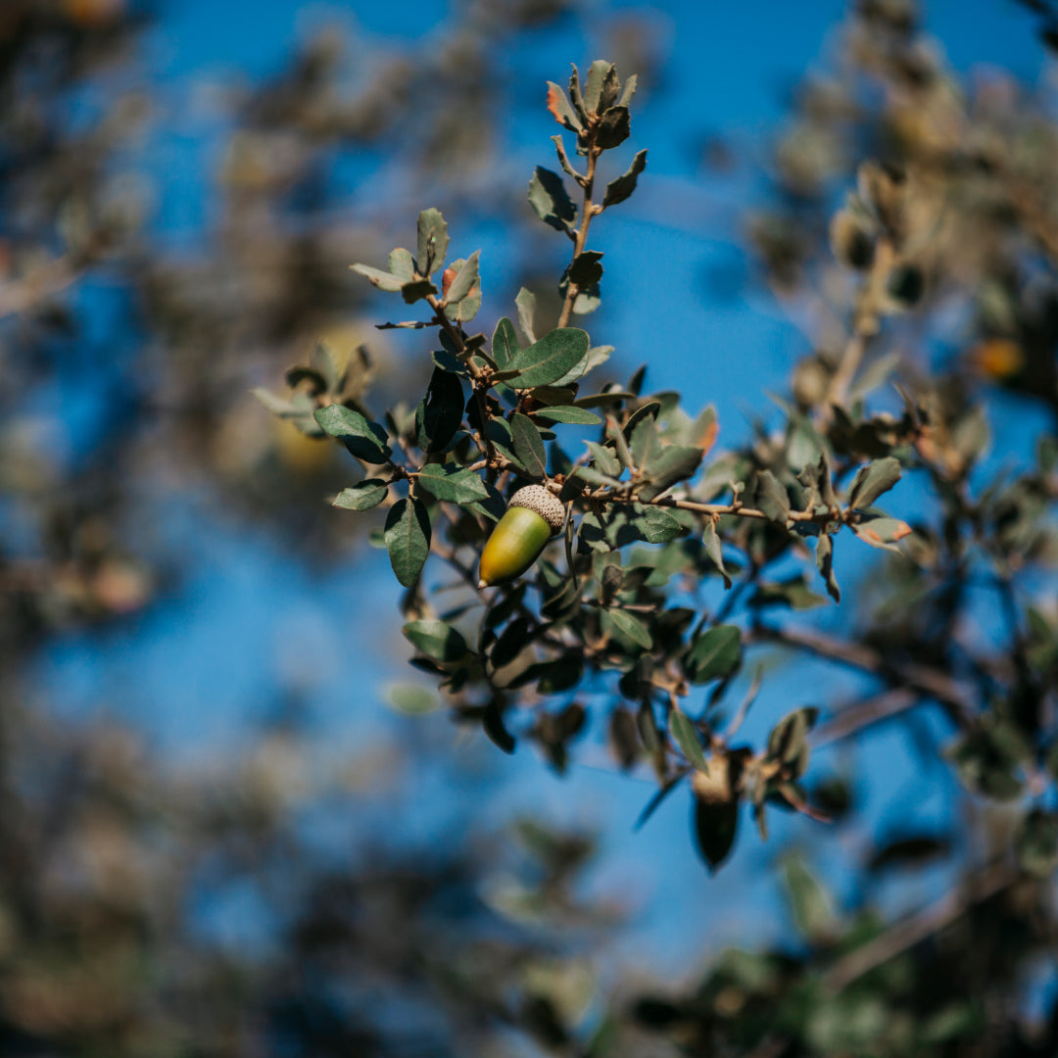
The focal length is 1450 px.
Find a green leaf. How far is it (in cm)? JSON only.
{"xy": [408, 539], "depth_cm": 32.5}
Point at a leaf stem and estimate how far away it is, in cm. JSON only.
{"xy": [582, 230], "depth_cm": 33.9}
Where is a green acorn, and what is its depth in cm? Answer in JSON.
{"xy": [520, 534], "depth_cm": 31.6}
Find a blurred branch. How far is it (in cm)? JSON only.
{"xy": [880, 668], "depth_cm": 44.9}
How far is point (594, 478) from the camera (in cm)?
32.0
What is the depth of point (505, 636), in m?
0.36
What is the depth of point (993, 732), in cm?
43.4
